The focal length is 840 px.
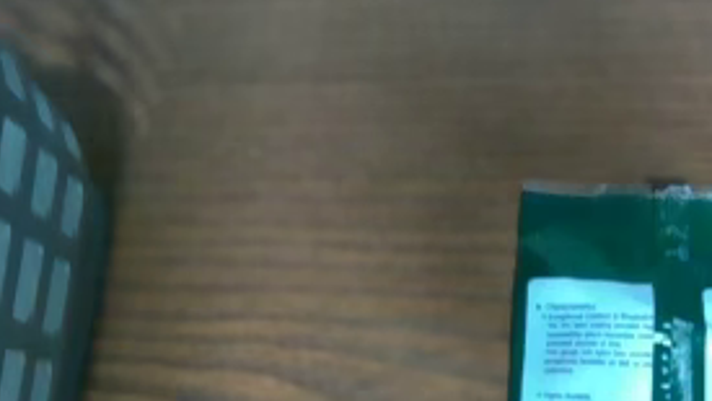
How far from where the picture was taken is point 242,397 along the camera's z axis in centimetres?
34.8

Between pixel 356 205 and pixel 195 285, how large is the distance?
75 mm

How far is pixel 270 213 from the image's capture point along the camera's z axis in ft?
1.226

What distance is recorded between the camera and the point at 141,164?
39.4cm

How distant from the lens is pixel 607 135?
0.356m

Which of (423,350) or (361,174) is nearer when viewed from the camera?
(423,350)

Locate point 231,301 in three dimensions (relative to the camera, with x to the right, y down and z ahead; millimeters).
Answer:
(-50, 43, 363)

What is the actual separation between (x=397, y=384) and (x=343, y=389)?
0.072 feet

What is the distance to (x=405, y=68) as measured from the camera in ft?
1.266

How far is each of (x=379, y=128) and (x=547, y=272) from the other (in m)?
0.100

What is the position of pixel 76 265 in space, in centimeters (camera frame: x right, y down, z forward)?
(-10.3, 2.5, 34.0)

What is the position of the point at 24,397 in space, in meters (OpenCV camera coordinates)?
(-0.108, 0.066, 0.297)

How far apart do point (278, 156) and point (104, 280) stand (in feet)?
0.293

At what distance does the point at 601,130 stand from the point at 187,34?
7.65 inches

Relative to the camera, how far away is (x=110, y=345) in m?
0.367

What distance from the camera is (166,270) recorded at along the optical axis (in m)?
0.374

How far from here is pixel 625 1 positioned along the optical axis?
14.84 inches

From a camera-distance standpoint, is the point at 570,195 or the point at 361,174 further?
the point at 361,174

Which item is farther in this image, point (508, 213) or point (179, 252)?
point (179, 252)

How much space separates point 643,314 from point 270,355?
0.497ft

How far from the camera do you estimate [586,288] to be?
0.326m
